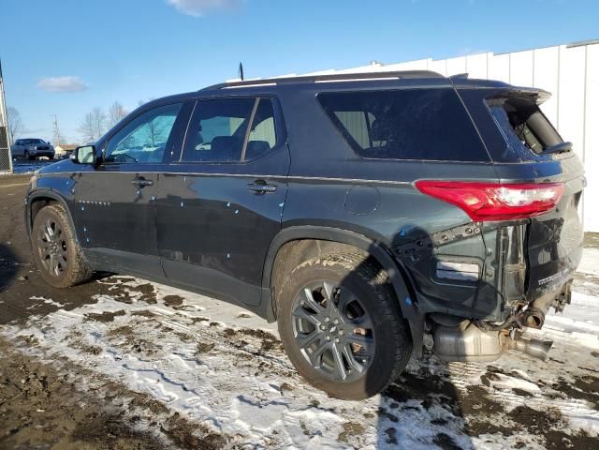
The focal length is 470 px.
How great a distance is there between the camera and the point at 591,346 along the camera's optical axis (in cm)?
358

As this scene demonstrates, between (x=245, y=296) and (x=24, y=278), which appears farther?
(x=24, y=278)

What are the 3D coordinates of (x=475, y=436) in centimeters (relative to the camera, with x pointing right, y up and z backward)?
(94, -113, -249)

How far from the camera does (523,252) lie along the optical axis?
91.1 inches

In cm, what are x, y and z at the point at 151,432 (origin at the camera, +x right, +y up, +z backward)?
(-81, -113, -253)

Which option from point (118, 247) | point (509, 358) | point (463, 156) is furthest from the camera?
point (118, 247)

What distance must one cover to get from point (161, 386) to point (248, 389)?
56 centimetres

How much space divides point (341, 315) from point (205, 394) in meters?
0.99

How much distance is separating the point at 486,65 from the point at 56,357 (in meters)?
7.26

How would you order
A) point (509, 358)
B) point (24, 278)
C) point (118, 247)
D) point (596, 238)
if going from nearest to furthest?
point (509, 358), point (118, 247), point (24, 278), point (596, 238)

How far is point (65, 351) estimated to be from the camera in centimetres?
350

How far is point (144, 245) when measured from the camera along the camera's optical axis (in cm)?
389

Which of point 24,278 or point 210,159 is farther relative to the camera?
point 24,278

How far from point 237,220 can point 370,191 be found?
1.02 m

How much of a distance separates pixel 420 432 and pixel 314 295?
3.19ft

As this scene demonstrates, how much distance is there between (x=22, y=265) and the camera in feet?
19.5

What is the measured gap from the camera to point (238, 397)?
2881 millimetres

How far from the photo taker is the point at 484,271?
230 centimetres

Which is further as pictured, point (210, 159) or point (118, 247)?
point (118, 247)

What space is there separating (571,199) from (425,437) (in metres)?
1.61

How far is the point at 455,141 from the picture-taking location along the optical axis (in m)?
2.44

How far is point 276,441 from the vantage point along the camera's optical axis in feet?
8.08

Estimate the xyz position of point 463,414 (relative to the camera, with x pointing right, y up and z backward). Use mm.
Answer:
(948, -1093, -2688)
